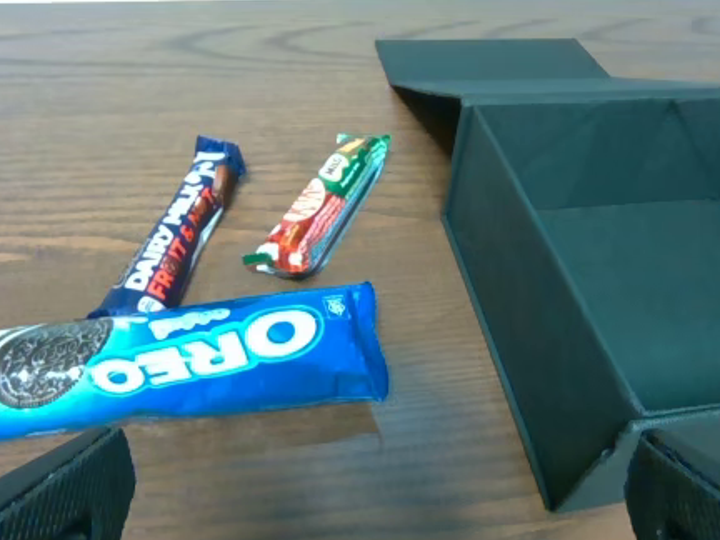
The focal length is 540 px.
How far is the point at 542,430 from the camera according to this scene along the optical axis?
22.1 centimetres

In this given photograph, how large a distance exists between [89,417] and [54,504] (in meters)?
0.150

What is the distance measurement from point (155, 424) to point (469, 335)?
5.98 inches

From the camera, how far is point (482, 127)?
262mm

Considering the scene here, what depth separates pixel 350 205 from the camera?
319 mm

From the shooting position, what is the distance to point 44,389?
0.202 metres

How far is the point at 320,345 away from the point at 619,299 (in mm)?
172

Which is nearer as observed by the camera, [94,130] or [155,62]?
[94,130]

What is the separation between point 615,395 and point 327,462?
118mm

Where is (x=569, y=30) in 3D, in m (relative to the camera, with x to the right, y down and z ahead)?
(0.211, -0.241, 0.534)

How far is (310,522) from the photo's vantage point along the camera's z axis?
8.29 inches

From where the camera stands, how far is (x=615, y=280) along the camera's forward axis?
0.988 feet

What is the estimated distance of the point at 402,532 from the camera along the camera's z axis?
8.25 inches

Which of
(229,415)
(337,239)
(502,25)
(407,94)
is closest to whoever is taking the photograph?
(229,415)

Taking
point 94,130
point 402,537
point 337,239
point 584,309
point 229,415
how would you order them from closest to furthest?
1. point 584,309
2. point 402,537
3. point 229,415
4. point 337,239
5. point 94,130

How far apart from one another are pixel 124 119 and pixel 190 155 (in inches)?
2.71

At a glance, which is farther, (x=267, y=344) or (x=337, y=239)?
(x=337, y=239)

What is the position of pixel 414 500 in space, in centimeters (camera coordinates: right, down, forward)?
(2.2, 9.3, 21.7)

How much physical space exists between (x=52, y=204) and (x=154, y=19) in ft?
0.857

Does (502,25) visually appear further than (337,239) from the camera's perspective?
Yes

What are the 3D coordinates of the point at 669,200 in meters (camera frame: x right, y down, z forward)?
(0.204, -0.046, 0.349)

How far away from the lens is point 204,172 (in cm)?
31.1

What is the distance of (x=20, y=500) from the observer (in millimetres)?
69
